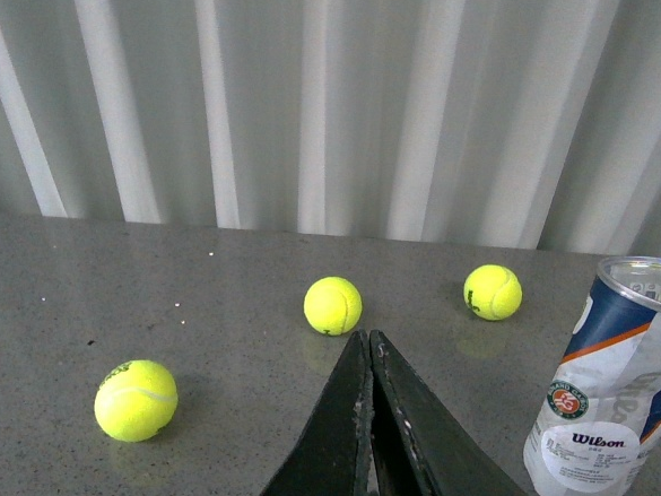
[request] Estimate the distance from the camera to the can near [611, 385].
[reply] about 29.4 cm
[request] I'm trying to tell which is farther from the camera, point [617, 8] or point [148, 403].
[reply] point [617, 8]
[request] Which one is less deep in the scene, point [527, 340] or point [26, 121]?
[reply] point [527, 340]
[request] How far do you reckon the can near [611, 385] is from point [124, 41]?
[reply] about 65.7 cm
[request] Find the depth of point [363, 18].
[reply] about 58.3 cm
[request] What's the z-distance of point [124, 41] from the camera?
[reply] about 59.3 cm
[request] Compute the norm of the vector from point [148, 403] to point [617, 8].
[reply] about 68.7 cm
[request] Find the distance between point [323, 156] and point [527, 340].
[reply] about 36.7 cm
